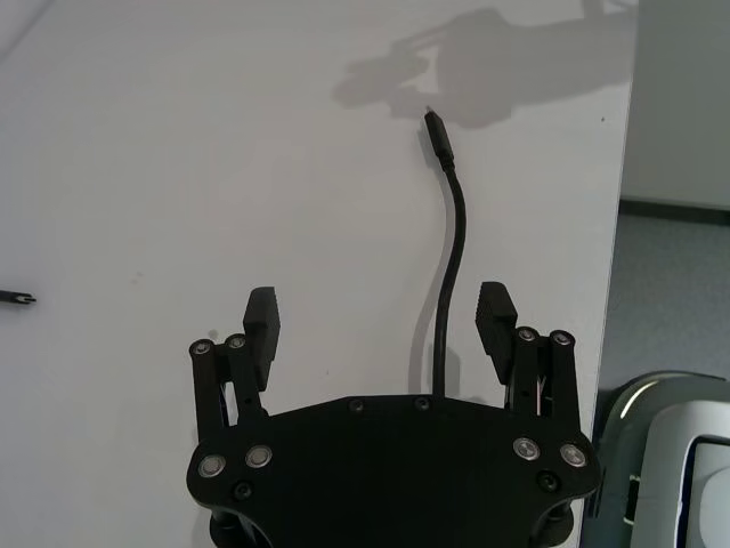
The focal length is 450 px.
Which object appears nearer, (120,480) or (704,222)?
(120,480)

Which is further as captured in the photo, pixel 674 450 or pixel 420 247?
pixel 674 450

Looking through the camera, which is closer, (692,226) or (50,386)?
(50,386)

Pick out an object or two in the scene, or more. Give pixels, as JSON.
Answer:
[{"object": "cable", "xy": [456, 228]}]

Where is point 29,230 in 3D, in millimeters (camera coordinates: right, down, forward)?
(-254, -35, 337)

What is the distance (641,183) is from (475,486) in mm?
1145

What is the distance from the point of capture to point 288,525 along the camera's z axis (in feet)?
0.288

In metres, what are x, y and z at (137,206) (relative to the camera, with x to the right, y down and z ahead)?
(-0.166, -0.051, 0.326)

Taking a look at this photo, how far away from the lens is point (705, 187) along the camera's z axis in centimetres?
98.9

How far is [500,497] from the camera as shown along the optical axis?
9.2cm

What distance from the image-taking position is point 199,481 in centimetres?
9.8

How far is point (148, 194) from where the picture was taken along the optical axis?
32.9 centimetres

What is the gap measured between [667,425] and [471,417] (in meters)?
0.683

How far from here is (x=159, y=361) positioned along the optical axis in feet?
0.931

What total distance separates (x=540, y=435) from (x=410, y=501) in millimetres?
36

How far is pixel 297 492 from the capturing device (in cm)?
9.4

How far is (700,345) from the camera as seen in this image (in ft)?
3.068

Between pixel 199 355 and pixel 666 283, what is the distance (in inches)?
45.09
